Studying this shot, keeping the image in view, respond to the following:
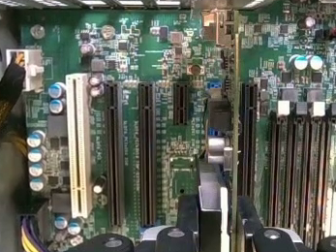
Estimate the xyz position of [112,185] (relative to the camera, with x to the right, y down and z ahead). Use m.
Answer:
(-0.033, 0.036, 0.235)

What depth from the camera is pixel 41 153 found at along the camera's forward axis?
0.774ft

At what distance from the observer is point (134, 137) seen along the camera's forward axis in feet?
0.781

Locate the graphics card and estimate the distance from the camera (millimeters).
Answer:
(212, 201), 138 millimeters

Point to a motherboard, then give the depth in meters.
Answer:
(332, 65), 0.226 meters

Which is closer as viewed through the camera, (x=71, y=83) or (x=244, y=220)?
(x=244, y=220)

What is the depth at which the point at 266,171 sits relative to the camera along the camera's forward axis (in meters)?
0.240

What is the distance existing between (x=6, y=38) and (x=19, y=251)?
13.3cm

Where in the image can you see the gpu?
[212,179]

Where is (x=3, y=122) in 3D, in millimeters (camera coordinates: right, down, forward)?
(-74, -2, 175)

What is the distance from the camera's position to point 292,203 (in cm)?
24.1

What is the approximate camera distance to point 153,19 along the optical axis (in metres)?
0.226

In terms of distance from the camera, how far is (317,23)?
222 millimetres

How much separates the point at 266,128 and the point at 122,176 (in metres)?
0.094

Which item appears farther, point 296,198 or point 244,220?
point 296,198

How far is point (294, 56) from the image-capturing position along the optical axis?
225 mm

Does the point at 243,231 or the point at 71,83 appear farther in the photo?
the point at 71,83

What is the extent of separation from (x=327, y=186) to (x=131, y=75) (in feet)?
0.461

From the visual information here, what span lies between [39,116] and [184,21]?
106 mm

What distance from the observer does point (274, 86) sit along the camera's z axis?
9.06 inches
